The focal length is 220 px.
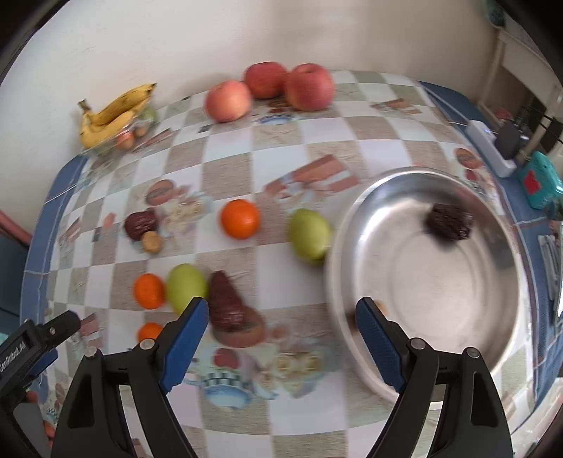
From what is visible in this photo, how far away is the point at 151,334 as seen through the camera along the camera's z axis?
15.4 centimetres

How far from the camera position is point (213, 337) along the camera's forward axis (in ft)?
0.579

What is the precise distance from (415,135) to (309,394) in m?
0.331

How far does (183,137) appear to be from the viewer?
0.958 ft

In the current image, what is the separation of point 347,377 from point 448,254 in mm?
159

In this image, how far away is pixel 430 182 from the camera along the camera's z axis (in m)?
0.186

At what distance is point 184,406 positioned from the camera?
149mm

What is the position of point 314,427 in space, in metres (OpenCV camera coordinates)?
(0.029, 0.158, 0.133)

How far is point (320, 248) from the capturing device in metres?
0.164

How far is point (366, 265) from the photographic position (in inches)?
7.30

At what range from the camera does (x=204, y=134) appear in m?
0.285

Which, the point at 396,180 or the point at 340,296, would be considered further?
the point at 396,180

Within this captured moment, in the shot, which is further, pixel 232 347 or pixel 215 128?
pixel 215 128

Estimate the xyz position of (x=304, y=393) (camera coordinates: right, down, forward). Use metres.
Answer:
(0.020, 0.127, 0.149)

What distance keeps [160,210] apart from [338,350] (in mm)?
252

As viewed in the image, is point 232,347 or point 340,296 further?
point 232,347

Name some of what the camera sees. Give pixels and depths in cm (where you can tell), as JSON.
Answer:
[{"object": "steel bowl", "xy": [437, 294], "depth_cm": 16.5}, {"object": "white power strip", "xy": [489, 148]}]

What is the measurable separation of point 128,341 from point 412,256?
1.034 feet
